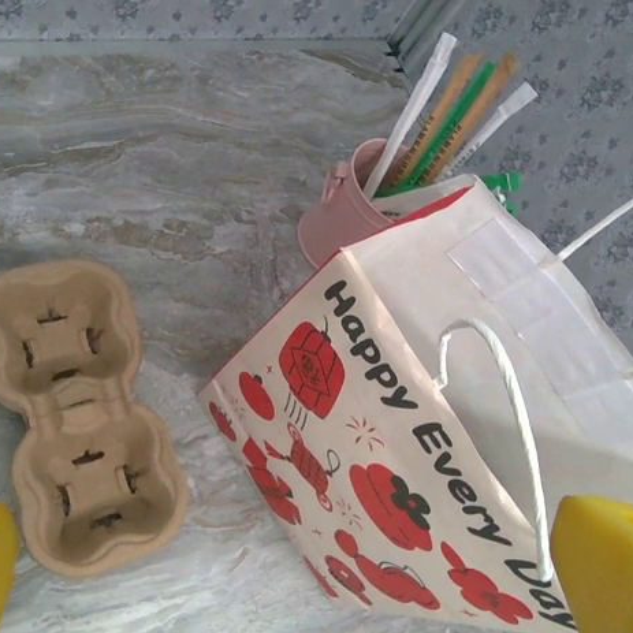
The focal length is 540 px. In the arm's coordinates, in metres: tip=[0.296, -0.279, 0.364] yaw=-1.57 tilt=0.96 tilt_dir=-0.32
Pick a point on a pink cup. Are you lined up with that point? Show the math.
Pink cup: pixel (338, 220)
Spot straight below the gripper: (94, 566)
Gap right in the image ~ 0.176 m
Gap up in the image ~ 0.299 m
Image right, in the arm's axes = (cos(yaw), sin(yaw)) = (cos(-1.57), sin(-1.57)) = (0.001, -1.000)
Image up, in the arm's axes = (-sin(yaw), cos(yaw)) = (1.000, 0.001)
Move = gap right * image right + gap up * image up = 0.176 * (0.001, -1.000) + 0.299 * (1.000, 0.001) = (0.299, -0.176) m
New position = tip + move = (0.296, -0.279) + (0.299, -0.176) = (0.595, -0.455) m
Distance to move = sqrt(0.299**2 + (-0.176)**2) = 0.347 m
Lined up (within 0.02 m)? 0.347 >= 0.02, so no
